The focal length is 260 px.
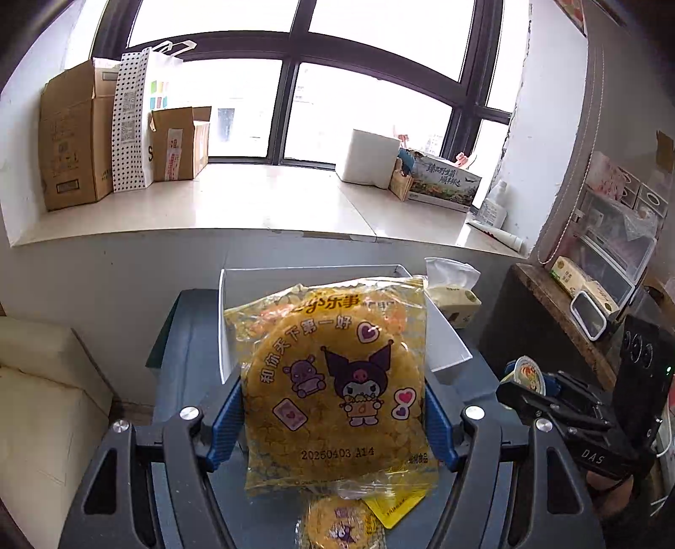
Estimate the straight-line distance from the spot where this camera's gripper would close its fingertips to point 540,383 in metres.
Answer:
0.189

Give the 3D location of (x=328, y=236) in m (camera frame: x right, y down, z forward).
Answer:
(-0.007, -0.101, 0.460)

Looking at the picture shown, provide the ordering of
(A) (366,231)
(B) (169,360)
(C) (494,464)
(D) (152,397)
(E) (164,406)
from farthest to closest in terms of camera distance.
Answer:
(D) (152,397) → (A) (366,231) → (B) (169,360) → (E) (164,406) → (C) (494,464)

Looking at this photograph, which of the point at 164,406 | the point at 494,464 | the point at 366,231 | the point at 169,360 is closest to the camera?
the point at 494,464

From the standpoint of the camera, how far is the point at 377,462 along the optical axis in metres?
0.085

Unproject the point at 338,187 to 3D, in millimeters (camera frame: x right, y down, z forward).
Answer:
(18, -307, 713)

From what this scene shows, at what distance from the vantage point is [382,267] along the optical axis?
41.8 cm

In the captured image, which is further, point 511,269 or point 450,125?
point 450,125

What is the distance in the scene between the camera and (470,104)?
0.756m

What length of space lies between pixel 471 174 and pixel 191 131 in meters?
0.885

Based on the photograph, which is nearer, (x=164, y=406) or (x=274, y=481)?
(x=274, y=481)

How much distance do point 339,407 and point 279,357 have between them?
0.029m

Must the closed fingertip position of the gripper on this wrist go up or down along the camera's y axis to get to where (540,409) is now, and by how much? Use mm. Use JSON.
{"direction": "down", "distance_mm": 45}

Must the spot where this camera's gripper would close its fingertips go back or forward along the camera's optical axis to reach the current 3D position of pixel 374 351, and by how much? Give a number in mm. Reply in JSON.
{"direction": "back", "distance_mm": 39}

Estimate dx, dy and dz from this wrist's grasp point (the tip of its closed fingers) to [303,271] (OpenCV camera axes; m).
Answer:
(-0.042, -0.065, 0.241)

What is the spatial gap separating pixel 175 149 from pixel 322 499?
2.604ft

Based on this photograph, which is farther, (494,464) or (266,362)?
(266,362)

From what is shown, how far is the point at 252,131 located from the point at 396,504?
1049mm

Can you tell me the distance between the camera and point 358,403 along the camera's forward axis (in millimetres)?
89

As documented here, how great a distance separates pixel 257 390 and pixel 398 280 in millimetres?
72

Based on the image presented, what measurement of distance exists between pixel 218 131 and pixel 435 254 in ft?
2.682

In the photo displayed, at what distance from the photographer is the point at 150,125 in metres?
0.447

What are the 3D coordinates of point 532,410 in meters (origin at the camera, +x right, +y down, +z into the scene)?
(0.138, 0.081, 0.126)

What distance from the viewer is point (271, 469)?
0.086 metres

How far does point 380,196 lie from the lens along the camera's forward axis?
72.2 cm

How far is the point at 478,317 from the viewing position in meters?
0.748

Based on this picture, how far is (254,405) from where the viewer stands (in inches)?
3.56
